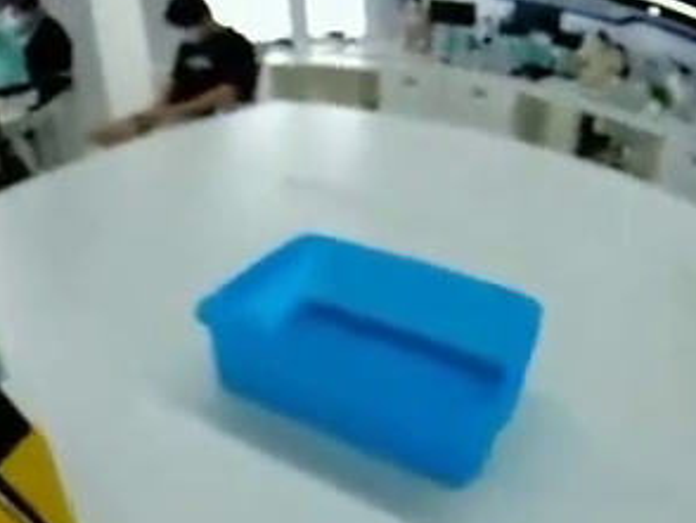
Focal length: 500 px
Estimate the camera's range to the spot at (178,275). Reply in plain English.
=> The depth is 40.9 cm.
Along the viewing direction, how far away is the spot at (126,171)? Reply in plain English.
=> Estimated at 71.7 cm.
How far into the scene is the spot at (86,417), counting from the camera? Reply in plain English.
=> That's 25.3 cm.
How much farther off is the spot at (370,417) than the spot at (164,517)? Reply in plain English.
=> Estimated 4.2 cm.
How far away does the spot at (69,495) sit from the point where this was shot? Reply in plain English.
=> The depth is 20.1 cm.
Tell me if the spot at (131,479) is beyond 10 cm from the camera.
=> Yes.
